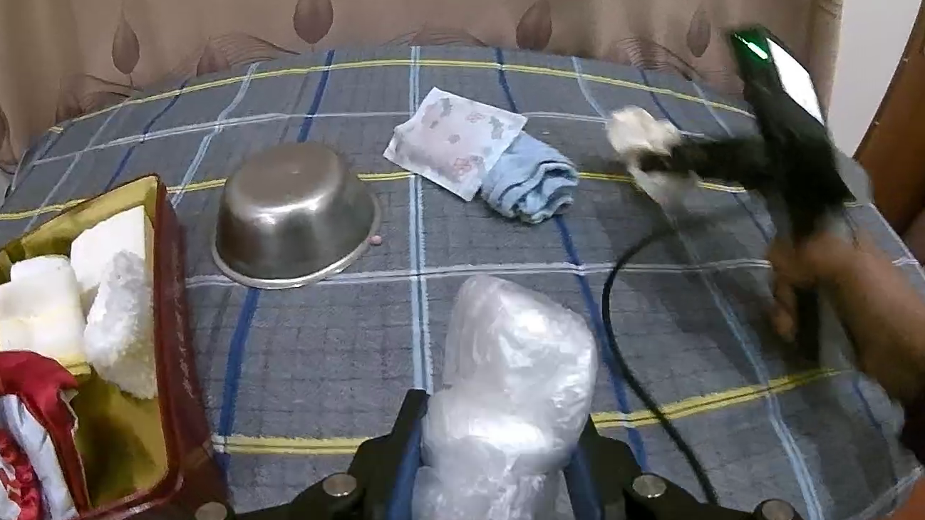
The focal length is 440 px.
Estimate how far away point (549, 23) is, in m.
0.49
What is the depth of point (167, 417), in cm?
13.5
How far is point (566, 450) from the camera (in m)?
0.10
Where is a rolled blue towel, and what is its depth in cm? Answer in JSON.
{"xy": [535, 185], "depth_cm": 29.6}
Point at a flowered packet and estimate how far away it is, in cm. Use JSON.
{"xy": [460, 139], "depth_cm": 32.2}
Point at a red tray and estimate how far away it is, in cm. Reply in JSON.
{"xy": [172, 335], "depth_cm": 17.5}
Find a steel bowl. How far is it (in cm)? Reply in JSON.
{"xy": [296, 221], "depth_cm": 24.3}
